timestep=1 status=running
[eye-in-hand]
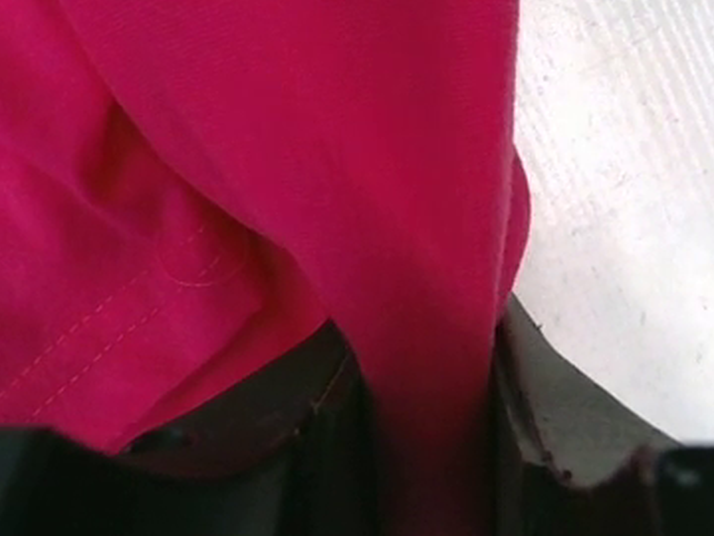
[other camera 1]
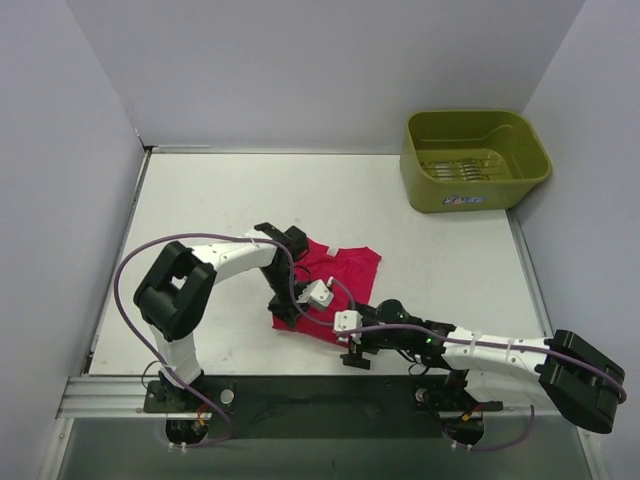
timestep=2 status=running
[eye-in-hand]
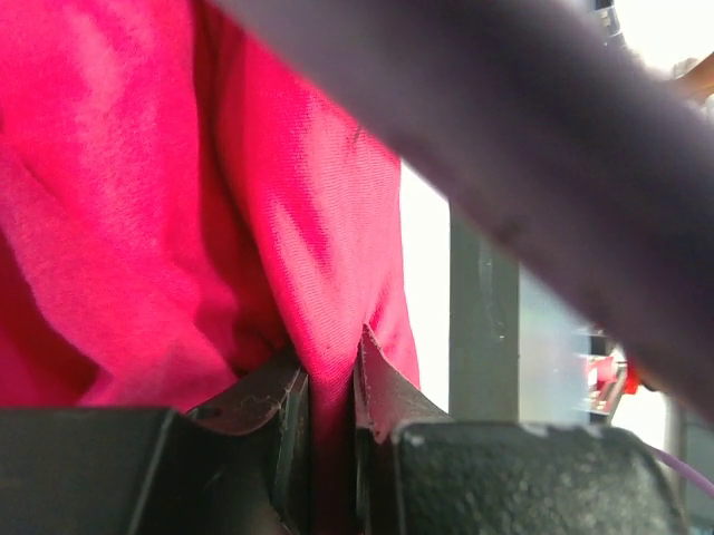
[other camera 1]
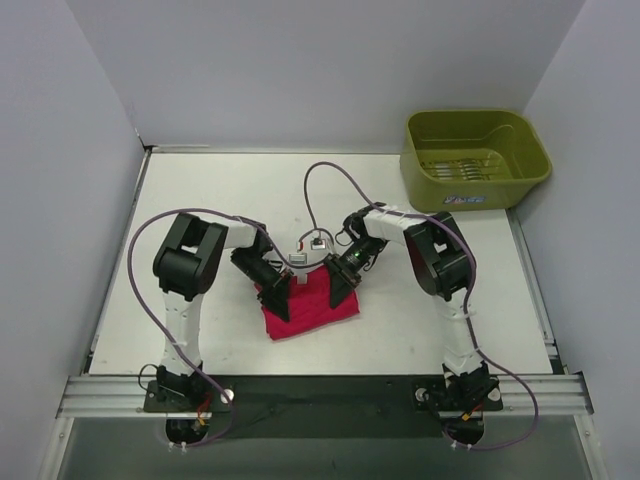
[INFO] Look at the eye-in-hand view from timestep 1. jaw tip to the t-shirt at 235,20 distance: 6.4 centimetres
